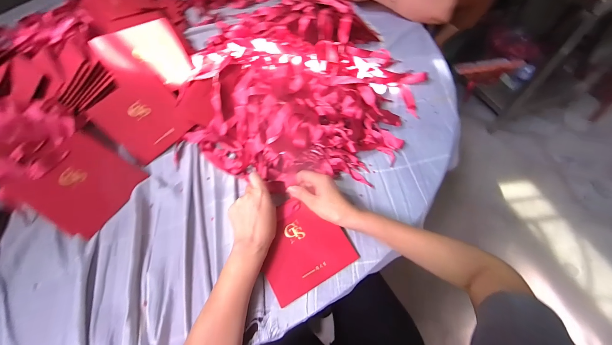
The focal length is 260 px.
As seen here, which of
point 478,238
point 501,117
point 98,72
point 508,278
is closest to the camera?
point 508,278

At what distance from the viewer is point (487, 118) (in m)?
1.657

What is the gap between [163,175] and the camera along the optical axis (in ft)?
1.630

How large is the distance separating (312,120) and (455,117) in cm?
33.2

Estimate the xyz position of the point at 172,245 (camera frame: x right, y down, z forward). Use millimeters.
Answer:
(-219, 119, 428)

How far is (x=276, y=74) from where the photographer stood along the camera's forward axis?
535 mm

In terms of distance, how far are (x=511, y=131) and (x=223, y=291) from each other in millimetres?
1830

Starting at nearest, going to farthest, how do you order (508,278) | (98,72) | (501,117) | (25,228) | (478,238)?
(508,278), (25,228), (98,72), (478,238), (501,117)

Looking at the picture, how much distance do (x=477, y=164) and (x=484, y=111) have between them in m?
0.430

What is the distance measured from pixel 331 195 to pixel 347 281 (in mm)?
134

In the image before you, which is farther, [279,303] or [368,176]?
[368,176]

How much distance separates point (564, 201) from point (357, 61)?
1.506 meters

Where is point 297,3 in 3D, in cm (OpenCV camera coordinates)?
(-2.3, -44.2, 68.1)

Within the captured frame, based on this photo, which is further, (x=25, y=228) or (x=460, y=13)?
(x=460, y=13)

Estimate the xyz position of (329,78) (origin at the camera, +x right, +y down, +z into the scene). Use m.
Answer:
(0.050, -0.199, 0.551)

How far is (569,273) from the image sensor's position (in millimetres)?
1185

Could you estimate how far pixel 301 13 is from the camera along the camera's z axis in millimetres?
662

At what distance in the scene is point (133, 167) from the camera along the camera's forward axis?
501 millimetres

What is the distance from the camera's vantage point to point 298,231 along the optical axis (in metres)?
0.424

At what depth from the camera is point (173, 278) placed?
1.298 feet

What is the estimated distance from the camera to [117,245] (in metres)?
0.427

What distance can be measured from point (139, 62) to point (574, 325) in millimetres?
1840

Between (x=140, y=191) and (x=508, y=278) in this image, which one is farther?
(x=140, y=191)
